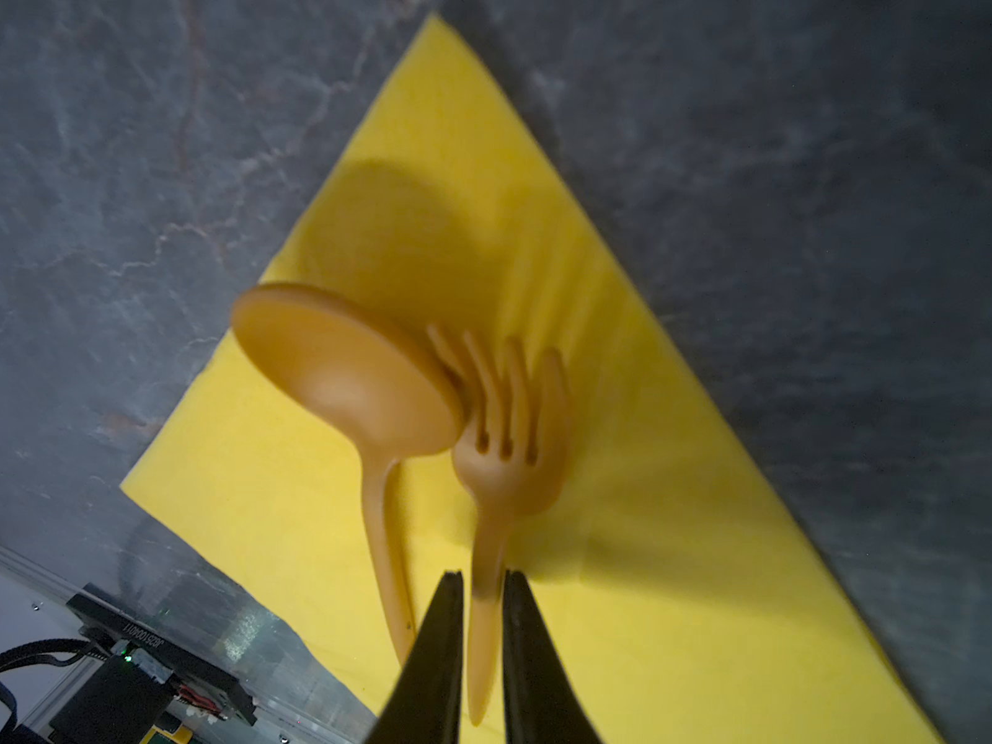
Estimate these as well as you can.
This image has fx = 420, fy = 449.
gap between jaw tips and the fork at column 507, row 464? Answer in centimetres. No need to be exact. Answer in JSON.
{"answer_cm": 4}
